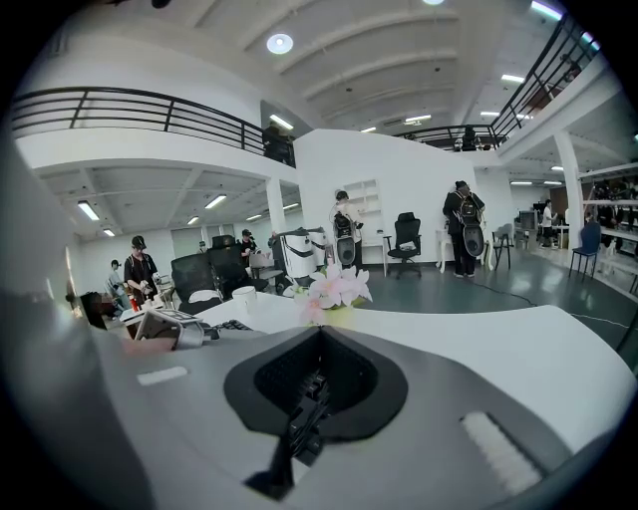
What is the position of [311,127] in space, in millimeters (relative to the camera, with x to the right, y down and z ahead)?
(-338, -4198, 4191)

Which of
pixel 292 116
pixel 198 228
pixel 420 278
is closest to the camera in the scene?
pixel 420 278

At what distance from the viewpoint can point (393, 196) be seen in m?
2.587

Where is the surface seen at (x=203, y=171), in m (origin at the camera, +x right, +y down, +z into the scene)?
(-2.127, -1.467, 2.112)

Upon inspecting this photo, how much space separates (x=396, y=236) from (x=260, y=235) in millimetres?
5060

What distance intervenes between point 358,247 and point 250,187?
10.370 ft

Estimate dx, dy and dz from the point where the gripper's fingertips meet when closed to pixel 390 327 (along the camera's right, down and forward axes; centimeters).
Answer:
(16.5, 11.9, 20.2)

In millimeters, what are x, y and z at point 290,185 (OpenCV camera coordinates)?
(-769, -1668, 3511)

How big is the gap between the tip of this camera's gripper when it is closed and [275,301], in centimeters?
50.8

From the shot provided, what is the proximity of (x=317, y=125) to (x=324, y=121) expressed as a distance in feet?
2.376

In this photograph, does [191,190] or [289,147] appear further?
[289,147]

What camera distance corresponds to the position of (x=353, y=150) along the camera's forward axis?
2740 millimetres

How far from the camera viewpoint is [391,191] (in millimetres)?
2585

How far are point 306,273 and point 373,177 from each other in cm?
222.0

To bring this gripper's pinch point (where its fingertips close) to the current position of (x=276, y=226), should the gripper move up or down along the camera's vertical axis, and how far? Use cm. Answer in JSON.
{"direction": "up", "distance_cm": 58.6}

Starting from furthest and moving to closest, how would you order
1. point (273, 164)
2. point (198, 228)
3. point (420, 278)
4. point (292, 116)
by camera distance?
point (198, 228) → point (292, 116) → point (273, 164) → point (420, 278)

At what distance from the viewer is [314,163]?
10.477 ft

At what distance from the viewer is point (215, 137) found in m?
1.918

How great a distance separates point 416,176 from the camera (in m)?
2.324

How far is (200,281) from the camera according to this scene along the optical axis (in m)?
1.496

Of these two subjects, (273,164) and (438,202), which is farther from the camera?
(273,164)

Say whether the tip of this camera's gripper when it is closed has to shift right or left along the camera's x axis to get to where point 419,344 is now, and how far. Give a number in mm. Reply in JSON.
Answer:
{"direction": "right", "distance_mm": 200}

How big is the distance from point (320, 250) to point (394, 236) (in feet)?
4.844

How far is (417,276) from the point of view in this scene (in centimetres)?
222.4

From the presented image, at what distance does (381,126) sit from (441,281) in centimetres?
641.9

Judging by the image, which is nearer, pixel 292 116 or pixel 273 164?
pixel 273 164

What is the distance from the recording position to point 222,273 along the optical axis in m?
1.653
